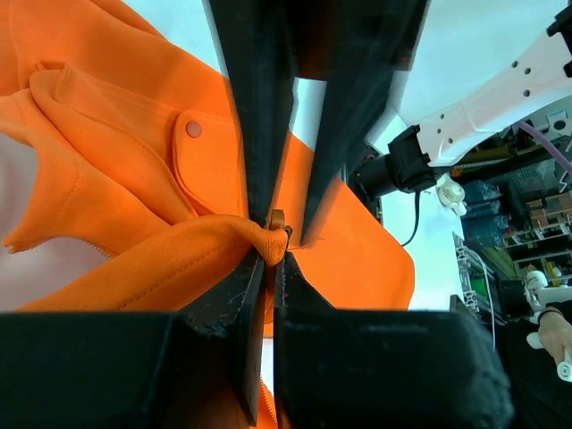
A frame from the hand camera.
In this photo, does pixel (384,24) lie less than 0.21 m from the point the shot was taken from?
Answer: Yes
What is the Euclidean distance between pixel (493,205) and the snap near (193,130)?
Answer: 3.975 m
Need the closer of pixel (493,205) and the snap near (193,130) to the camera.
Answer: The snap near (193,130)
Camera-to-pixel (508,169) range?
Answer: 3.684 m
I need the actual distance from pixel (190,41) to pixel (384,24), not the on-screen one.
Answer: 0.372 m
